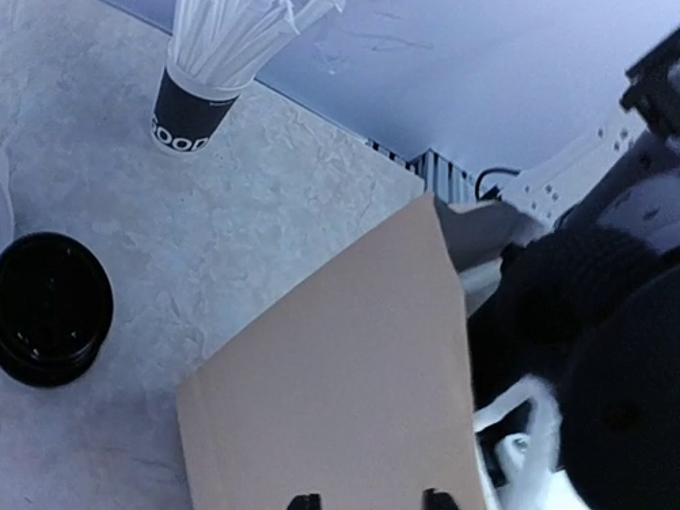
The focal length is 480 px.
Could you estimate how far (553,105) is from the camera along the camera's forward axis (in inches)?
25.61

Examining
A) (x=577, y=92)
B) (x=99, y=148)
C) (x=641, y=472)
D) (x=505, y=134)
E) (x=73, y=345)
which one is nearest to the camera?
(x=641, y=472)

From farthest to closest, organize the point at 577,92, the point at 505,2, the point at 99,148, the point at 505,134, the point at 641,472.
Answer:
the point at 505,134 > the point at 577,92 > the point at 505,2 > the point at 99,148 > the point at 641,472

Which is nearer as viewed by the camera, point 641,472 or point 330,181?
point 641,472

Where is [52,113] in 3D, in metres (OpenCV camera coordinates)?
(-0.292, -0.145, 0.413)

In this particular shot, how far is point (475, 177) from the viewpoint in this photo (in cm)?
78.3

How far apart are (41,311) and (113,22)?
43.4cm

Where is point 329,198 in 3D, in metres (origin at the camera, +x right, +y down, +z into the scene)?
(-0.013, -0.066, 0.562)

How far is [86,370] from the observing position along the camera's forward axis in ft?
1.042

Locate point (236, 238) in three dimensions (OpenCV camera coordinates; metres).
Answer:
(-0.100, -0.017, 0.460)

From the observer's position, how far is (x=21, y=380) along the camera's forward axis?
0.881 feet

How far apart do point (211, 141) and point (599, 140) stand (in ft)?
1.313

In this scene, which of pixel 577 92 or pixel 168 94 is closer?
pixel 168 94

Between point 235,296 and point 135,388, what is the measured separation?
0.127 meters

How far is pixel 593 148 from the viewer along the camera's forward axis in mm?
398

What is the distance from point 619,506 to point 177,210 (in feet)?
1.428

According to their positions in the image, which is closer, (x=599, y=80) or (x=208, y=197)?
(x=208, y=197)

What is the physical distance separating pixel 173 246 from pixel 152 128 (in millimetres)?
137

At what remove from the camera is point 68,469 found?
274mm

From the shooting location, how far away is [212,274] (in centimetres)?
42.3

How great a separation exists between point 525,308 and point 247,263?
0.393 meters

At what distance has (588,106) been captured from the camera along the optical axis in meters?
0.636

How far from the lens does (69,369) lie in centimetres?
27.5
